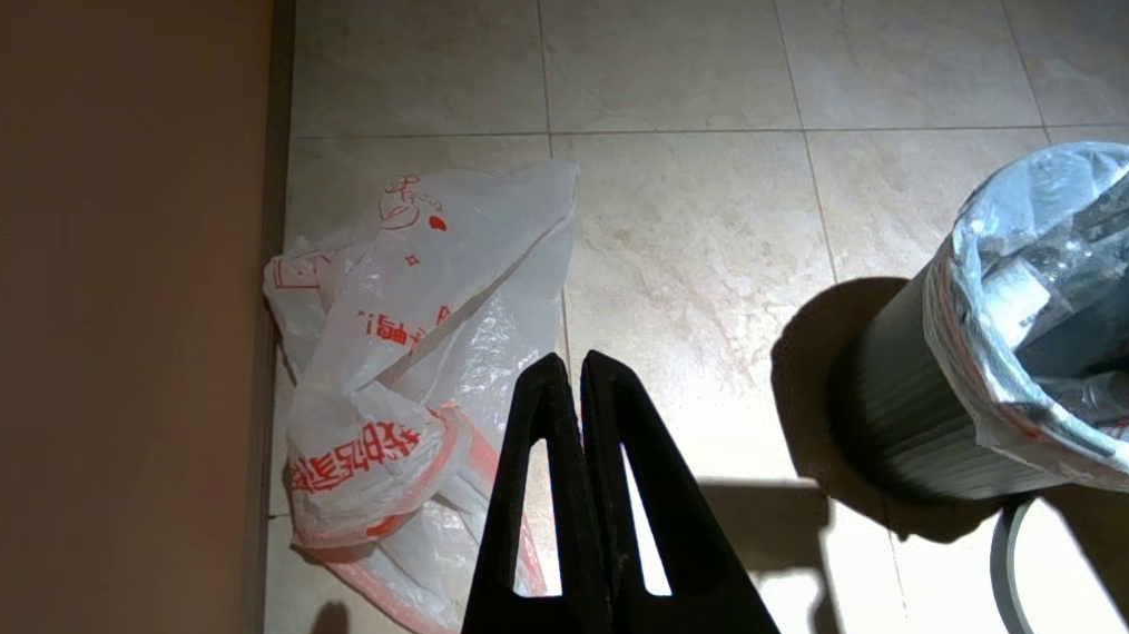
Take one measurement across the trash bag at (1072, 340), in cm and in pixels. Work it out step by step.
Actual span ≈ 25.8 cm
Edges: (1072, 144), (1072, 481)
Span in pixels = 481 - 144 = 337 px
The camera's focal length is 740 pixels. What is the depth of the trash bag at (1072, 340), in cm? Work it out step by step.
Distance = focal length · actual span / span in pixels = 740 · 25.8 / 337 = 56.7 cm
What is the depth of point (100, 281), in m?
0.416
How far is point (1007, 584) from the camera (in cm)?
73.3
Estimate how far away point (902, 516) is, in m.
0.781
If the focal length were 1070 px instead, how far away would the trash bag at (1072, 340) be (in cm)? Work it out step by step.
Distance = focal length · actual span / span in pixels = 1070 · 25.8 / 337 = 81.9 cm
